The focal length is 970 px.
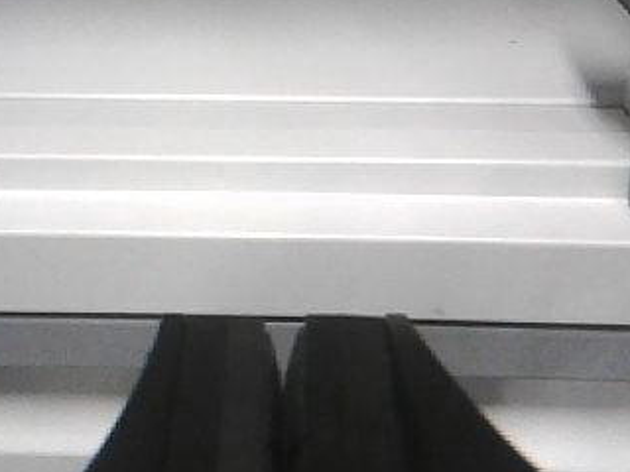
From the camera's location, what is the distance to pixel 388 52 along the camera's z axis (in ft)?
1.211

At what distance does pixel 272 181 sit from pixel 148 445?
0.184 metres

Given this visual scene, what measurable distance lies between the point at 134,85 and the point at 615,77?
16.9 cm

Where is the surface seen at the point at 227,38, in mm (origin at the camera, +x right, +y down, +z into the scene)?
(-35, -80, 386)

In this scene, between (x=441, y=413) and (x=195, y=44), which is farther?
(x=195, y=44)

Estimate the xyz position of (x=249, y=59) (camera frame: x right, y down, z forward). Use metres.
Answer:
(-0.025, -0.067, 0.363)

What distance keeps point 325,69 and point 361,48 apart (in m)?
0.029

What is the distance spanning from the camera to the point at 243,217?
0.824 feet

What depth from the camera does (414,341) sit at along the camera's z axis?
105 millimetres

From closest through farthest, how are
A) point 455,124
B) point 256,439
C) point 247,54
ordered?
point 256,439, point 455,124, point 247,54

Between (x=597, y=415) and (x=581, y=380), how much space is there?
0.018 metres

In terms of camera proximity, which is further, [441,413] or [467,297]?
[467,297]

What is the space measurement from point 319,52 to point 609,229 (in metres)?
0.156

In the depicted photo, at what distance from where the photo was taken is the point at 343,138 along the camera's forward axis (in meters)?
0.295

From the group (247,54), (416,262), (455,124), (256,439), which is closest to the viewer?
(256,439)

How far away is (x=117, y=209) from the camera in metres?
0.254

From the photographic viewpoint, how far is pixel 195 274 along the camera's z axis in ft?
0.815

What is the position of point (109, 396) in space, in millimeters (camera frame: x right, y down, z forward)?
(-58, 45, 282)

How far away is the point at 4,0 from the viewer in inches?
16.77

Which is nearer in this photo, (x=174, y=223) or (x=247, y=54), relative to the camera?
(x=174, y=223)

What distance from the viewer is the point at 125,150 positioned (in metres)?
0.286

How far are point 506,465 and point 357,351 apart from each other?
0.023m

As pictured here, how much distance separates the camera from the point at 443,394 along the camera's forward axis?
3.74 inches
